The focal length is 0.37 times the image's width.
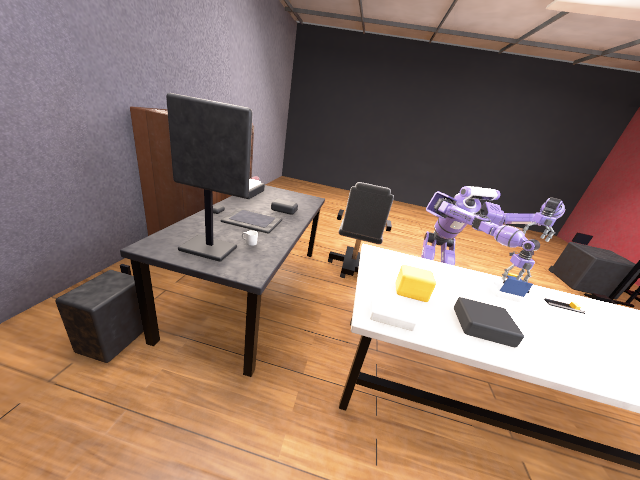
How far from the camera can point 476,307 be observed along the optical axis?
1364 millimetres

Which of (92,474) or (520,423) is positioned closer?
(92,474)

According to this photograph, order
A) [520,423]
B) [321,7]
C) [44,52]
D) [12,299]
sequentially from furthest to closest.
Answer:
[321,7], [12,299], [44,52], [520,423]

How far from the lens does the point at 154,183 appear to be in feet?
8.08

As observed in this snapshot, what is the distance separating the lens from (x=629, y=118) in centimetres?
498.4

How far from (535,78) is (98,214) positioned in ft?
24.37

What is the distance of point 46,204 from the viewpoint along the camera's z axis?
6.011ft

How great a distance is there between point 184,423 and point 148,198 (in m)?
2.08

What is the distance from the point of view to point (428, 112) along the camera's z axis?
5614mm

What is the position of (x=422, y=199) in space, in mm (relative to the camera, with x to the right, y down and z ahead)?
(2577, -1018, 6383)

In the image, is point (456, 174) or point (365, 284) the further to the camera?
point (456, 174)

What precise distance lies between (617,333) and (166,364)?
2.82 metres

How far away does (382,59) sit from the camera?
539.6 centimetres

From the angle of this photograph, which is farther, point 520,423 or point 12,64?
point 12,64

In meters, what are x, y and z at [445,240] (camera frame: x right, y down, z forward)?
(1.202, 0.005, 2.432)

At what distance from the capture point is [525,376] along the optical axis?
1136 mm

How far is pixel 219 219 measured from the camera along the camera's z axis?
199.1 cm

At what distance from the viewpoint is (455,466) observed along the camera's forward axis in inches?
56.32

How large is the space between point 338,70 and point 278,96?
1494 mm

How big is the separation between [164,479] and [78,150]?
2.26m

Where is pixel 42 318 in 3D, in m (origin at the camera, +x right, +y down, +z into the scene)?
(-1.995, 0.564, 1.826)

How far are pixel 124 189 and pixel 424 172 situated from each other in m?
5.85

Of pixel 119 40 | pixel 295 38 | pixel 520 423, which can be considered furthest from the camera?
pixel 295 38
